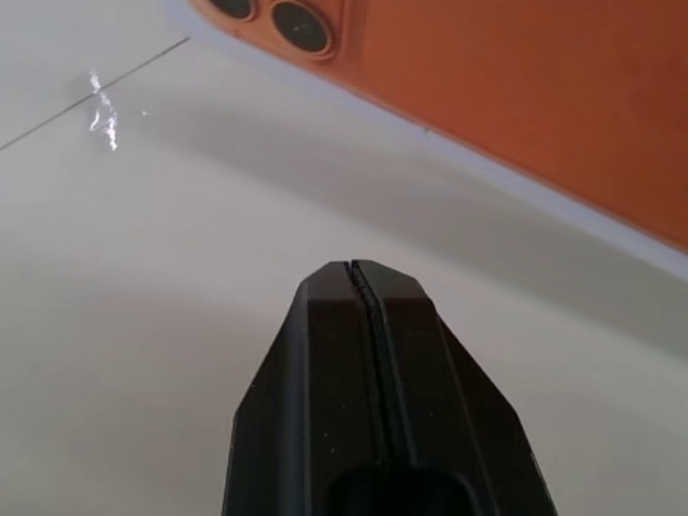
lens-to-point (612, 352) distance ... 169mm
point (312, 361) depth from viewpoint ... 67mm
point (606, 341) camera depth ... 171mm
